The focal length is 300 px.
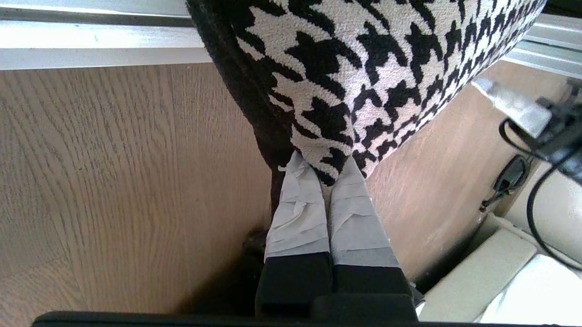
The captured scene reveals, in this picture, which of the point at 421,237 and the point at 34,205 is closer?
the point at 34,205

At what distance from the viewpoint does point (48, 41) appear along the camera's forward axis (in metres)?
0.187

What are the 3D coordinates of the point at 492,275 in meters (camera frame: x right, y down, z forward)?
(1.104, 0.592, 1.608)

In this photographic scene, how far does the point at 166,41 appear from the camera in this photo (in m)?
0.231

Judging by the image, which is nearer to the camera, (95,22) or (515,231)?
(95,22)

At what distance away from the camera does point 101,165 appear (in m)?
0.305

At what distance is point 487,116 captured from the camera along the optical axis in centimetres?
105.9

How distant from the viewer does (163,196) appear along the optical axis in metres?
0.370

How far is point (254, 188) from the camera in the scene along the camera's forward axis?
0.470 m

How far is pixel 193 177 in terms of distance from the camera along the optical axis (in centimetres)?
38.7

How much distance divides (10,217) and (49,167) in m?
0.058

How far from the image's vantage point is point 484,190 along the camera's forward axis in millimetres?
1645

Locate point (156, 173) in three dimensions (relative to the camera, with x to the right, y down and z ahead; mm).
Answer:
(-161, 6, 350)

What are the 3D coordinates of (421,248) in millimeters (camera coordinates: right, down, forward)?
(617, 384, 1398)

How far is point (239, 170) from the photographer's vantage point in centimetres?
43.3

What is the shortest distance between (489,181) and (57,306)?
185.4 centimetres

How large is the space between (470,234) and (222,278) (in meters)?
2.091

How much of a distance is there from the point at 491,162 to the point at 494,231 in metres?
0.677

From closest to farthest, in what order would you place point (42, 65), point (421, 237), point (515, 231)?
point (42, 65)
point (421, 237)
point (515, 231)

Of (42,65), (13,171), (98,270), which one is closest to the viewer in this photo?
(42,65)

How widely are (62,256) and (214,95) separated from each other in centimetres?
24.6

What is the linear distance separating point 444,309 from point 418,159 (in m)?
1.055

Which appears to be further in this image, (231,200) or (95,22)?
(231,200)
